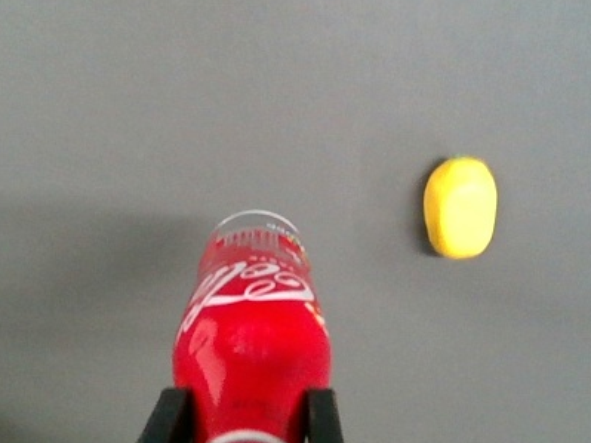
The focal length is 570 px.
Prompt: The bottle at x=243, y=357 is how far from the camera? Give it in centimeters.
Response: 16.1 centimeters.

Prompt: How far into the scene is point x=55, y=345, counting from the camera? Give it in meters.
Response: 0.471 meters.

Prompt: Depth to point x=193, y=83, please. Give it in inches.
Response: 16.8 inches.

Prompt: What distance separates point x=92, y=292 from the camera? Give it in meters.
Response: 0.463 meters.

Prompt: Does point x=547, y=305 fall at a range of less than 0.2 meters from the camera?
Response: No.

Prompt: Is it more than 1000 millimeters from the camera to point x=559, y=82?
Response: No.

